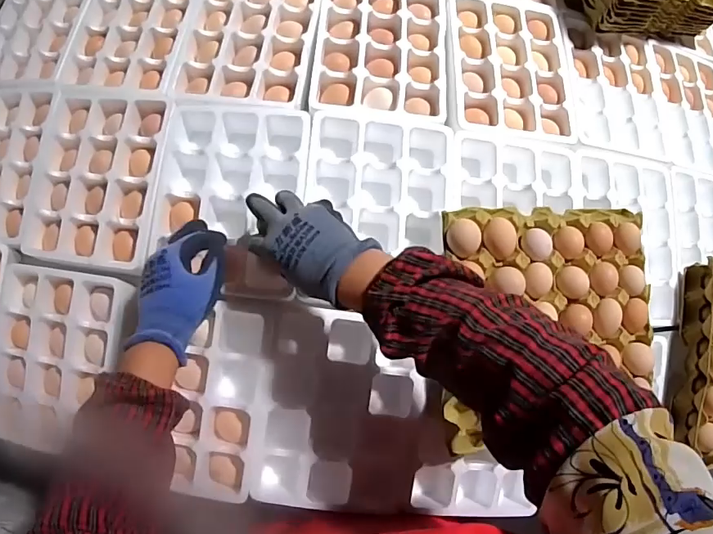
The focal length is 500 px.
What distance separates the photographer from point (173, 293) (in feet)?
1.503

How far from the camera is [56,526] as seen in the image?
30.2 centimetres

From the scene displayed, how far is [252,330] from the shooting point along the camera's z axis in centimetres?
67.6

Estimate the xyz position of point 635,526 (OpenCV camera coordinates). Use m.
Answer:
(0.161, 0.143, 0.222)

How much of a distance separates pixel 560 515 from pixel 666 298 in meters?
0.494

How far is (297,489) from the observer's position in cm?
57.1

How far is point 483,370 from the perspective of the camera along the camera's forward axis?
1.193 ft

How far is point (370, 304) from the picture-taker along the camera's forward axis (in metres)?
0.431

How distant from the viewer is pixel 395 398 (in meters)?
0.645

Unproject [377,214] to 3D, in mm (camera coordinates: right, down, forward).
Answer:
(26, -66, 628)

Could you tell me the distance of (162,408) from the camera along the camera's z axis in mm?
400

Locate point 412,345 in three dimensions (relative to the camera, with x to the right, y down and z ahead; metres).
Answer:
(0.047, 0.065, 0.412)

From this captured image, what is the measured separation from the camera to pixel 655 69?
0.700 meters

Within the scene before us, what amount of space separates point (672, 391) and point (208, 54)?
83.5 cm
